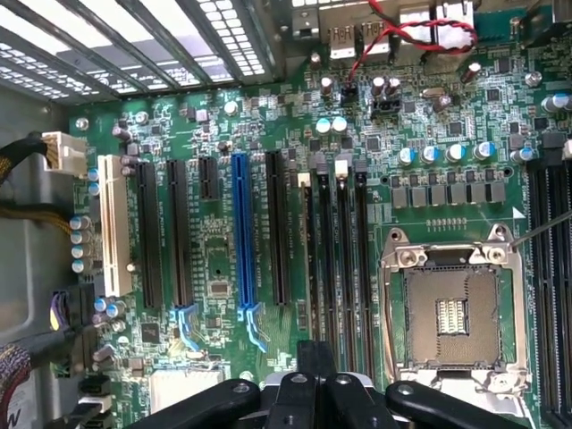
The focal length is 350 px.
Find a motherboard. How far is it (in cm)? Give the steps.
Position in the image: (266, 218)
Edge pixels: (90, 219), (547, 219)
Span in pixels = 547 - 90 = 457 px
Real span ≈ 26.9 cm
Distance = focal length * real span / span in pixels = 350 * 26.9 / 457 = 20.6 cm
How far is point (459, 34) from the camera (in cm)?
16.9
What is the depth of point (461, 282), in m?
0.20
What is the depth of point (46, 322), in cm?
21.1
